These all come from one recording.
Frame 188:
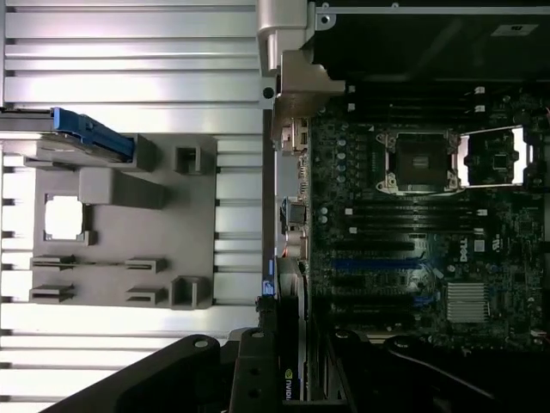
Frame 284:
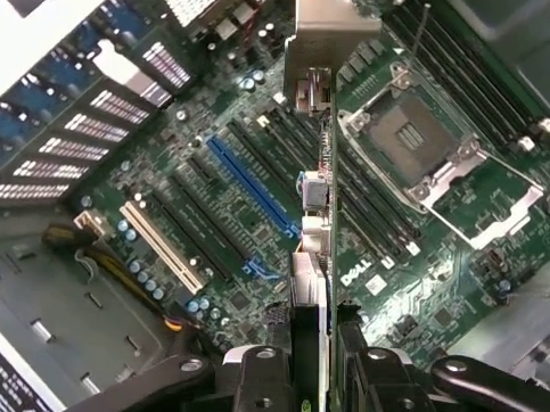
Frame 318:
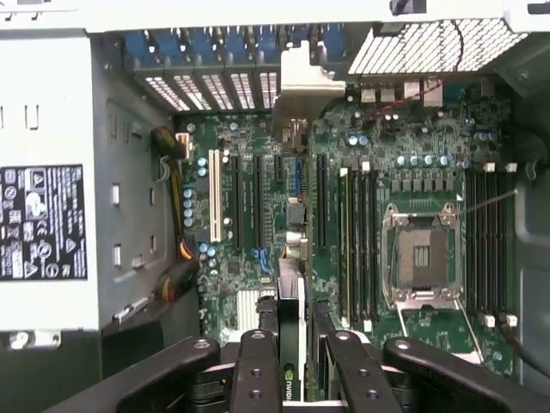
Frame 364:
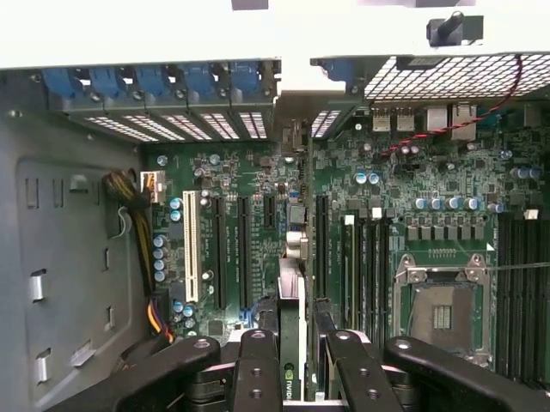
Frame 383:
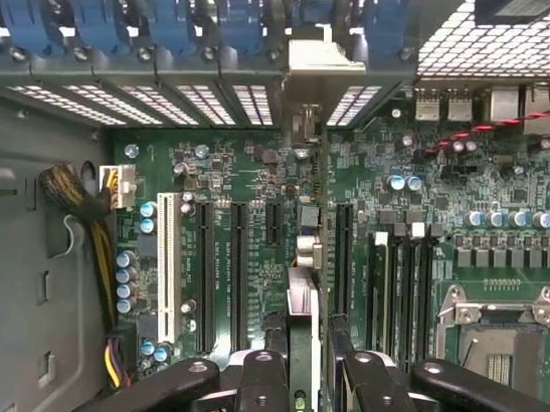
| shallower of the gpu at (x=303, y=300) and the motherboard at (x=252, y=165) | gpu |
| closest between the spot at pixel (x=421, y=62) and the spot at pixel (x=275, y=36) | spot at pixel (x=275, y=36) |
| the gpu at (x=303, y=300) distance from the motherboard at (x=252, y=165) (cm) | 11.0 |
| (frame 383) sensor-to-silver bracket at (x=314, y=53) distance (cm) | 12.3 |
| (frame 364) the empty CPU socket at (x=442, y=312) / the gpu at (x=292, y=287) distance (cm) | 18.6 |
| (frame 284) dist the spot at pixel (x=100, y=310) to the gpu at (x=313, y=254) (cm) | 19.2 |
